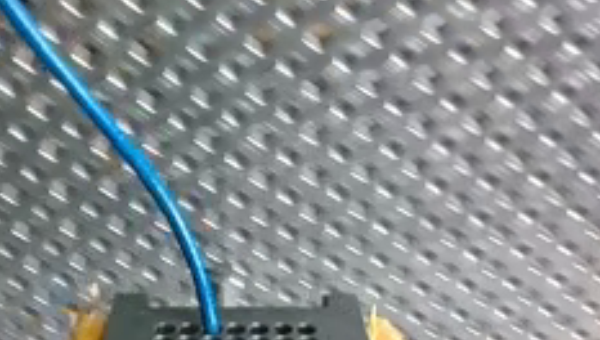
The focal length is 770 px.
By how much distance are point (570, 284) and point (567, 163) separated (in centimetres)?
7.2

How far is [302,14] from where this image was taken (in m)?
0.268

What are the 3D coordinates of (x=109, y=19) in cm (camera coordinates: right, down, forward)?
(-6.4, -5.1, 26.2)

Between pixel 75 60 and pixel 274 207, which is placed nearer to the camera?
pixel 75 60

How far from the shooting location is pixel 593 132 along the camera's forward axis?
0.310m

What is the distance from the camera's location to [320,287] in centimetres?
35.0

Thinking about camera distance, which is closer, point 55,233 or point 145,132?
point 145,132

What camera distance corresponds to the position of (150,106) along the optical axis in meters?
0.285

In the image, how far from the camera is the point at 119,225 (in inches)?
12.57

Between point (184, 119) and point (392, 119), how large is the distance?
0.256 ft

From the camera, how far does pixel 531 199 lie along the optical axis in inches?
12.92

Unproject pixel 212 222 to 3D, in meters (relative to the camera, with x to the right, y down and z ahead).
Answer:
(-0.037, 0.022, 0.322)

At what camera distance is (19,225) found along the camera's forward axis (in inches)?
12.36

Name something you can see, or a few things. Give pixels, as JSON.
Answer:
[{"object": "blue cable", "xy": [101, 127]}]

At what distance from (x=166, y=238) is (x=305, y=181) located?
0.064 metres

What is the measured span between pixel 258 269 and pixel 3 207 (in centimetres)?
11.1

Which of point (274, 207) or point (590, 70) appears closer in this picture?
point (590, 70)

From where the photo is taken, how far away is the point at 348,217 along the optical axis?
1.068 ft
